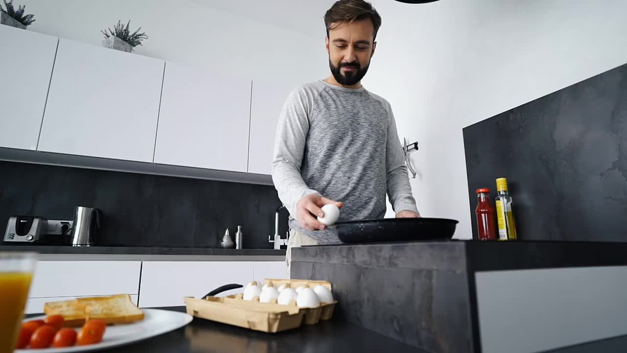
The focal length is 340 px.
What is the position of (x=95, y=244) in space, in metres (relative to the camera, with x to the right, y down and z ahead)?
(-1.37, 0.43, 2.13)

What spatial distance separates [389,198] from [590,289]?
34.3 inches

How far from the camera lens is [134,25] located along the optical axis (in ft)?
8.15

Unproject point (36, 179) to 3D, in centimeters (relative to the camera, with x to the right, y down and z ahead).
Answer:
(-174, 2, 213)

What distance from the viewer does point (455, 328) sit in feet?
1.41

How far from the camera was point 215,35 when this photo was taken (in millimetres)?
2738

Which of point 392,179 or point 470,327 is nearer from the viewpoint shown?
point 470,327

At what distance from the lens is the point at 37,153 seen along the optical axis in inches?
77.4

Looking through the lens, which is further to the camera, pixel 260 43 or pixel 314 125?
pixel 260 43

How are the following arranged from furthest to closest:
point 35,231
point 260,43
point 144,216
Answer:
1. point 260,43
2. point 144,216
3. point 35,231

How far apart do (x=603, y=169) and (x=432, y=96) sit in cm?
106

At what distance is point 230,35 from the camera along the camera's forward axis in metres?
2.80

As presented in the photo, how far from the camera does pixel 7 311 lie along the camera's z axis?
12.5 inches

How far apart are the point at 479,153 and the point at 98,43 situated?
2.55m

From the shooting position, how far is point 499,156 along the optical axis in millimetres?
1511

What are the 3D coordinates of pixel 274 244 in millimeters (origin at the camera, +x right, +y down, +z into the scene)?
(-296, 515, 2568)

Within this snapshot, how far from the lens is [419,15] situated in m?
2.23

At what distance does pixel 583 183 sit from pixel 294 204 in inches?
40.8

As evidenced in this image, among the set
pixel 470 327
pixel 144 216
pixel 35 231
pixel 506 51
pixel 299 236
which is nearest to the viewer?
pixel 470 327

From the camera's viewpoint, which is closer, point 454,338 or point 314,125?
point 454,338

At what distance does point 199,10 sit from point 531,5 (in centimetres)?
231

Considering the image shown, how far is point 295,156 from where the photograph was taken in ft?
3.96

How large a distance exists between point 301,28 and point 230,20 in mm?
616
